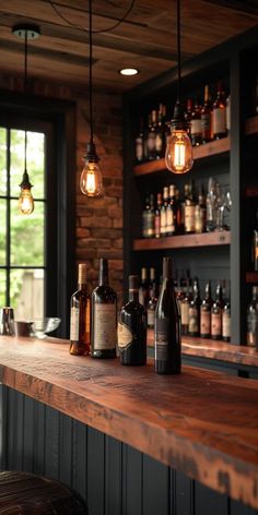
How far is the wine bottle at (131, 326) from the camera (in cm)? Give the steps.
Endpoints: (132, 274), (132, 366)
True size ≈ 29.7 cm
Size in the image = 366 − 274 = 92 px
Focal length ≈ 620 px
Depth = focal length × true size / size in the image = 620 × 29.7 / 92 = 200.2 cm
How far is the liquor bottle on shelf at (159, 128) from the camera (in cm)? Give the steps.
Endpoints: (159, 104), (159, 158)
True size ≈ 36.0 cm
Size in the image = 158 − 104 = 54 px
Depth = focal length × true size / size in the image = 620 × 36.0 / 54 = 413.3 cm
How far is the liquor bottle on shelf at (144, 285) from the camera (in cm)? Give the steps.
Endpoints: (145, 267), (144, 307)
True size ≈ 27.3 cm
Size in the image = √((145 − 144)² + (307 − 267)²) = 40 px
Depth = focal length × true size / size in the image = 620 × 27.3 / 40 = 423.1 cm
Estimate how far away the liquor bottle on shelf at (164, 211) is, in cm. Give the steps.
Endpoints: (165, 186), (162, 235)
True size ≈ 32.5 cm
Size in the image = √((165 − 162)² + (235 − 186)²) = 49 px
Depth = focal length × true size / size in the image = 620 × 32.5 / 49 = 411.2 cm
